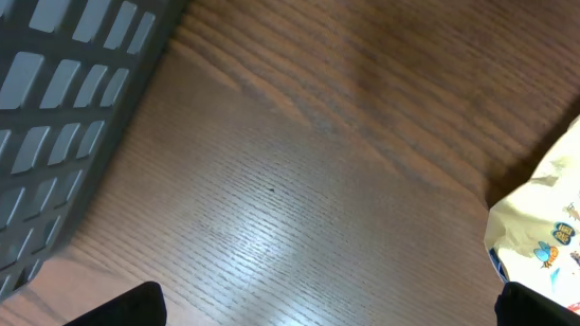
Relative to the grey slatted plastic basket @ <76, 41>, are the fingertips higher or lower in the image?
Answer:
Lower
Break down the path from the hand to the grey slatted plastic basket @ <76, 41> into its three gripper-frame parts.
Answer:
Left by 112 millimetres, then up by 62 millimetres, then forward by 94 millimetres
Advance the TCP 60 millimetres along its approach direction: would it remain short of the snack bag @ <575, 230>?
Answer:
Yes
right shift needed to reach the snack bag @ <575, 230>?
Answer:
Yes
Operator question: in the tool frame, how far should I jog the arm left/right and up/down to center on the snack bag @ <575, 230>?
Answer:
Right by 160 millimetres, then down by 52 millimetres
